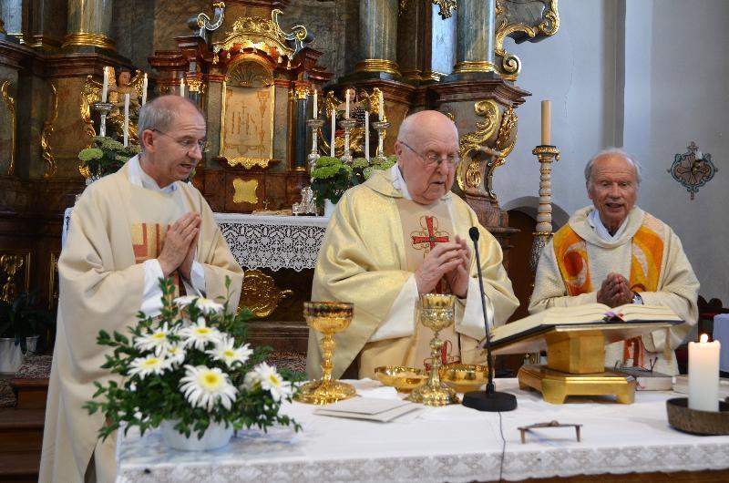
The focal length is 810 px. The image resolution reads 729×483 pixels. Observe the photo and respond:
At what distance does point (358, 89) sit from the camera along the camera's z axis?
24.4 ft

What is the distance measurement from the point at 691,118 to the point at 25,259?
8003mm

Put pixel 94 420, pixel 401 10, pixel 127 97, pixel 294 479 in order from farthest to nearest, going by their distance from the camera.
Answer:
pixel 401 10, pixel 127 97, pixel 94 420, pixel 294 479

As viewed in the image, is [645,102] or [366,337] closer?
[366,337]

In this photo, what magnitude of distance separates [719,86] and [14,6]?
324 inches

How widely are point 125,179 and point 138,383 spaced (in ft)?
5.78

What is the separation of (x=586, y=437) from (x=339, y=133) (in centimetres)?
537

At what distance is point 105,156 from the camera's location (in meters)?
5.73

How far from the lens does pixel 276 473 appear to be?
5.87 feet

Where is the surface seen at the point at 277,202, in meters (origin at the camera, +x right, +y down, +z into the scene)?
(-0.75, -0.33, 7.00)

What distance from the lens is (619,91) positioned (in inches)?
407

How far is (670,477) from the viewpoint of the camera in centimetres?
199

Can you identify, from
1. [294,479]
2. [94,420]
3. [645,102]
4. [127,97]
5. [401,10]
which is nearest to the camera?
[294,479]

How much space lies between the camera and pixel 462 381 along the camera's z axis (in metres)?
2.60

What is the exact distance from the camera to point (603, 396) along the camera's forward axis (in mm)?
2527

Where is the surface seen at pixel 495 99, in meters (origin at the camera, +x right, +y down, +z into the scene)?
(1.17, -1.27, 7.28)

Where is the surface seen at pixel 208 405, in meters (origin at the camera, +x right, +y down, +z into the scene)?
(-0.35, 0.36, 1.80)

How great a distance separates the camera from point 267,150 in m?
6.98

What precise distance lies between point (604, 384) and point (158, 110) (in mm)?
2043

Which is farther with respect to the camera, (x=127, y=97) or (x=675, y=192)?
(x=675, y=192)

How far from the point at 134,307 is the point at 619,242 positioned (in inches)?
80.7

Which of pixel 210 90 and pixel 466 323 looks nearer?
pixel 466 323

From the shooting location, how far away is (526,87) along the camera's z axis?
10.1 m
